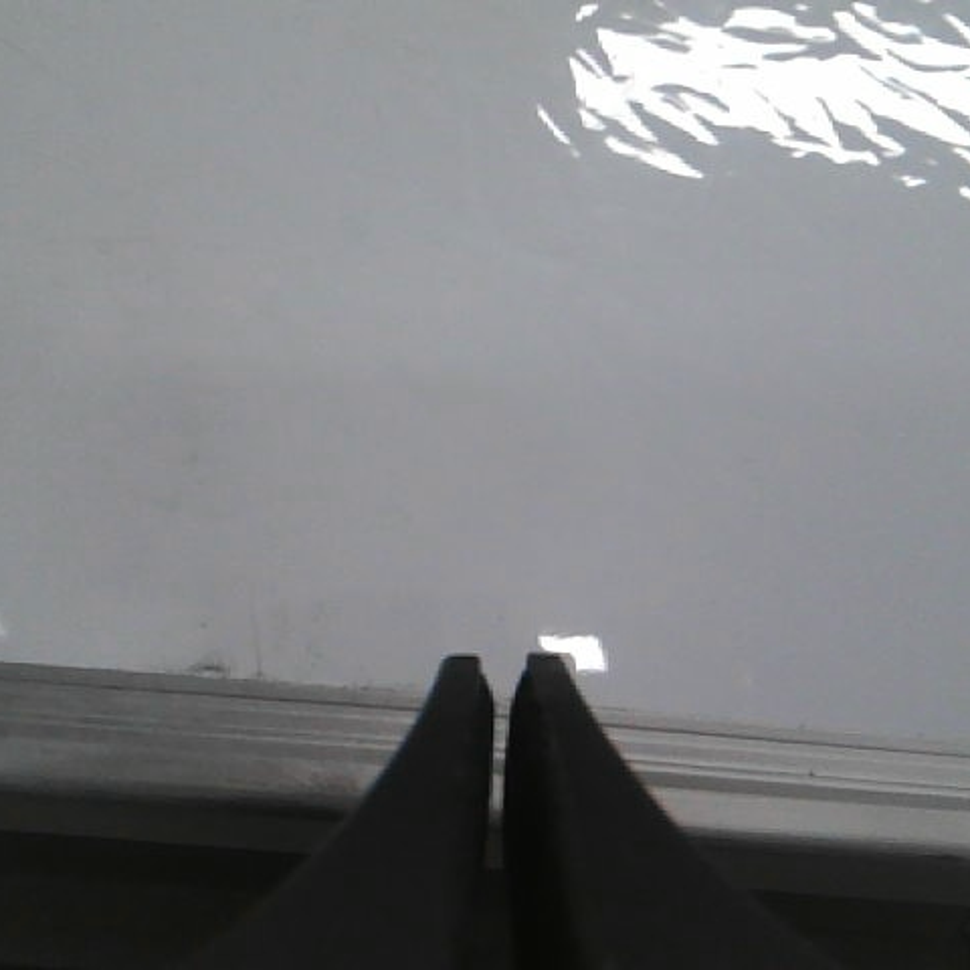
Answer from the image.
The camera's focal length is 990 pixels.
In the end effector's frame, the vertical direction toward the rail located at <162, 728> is down.
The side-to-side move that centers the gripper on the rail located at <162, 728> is 56 millimeters left.
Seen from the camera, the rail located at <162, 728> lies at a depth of 167 millimeters.
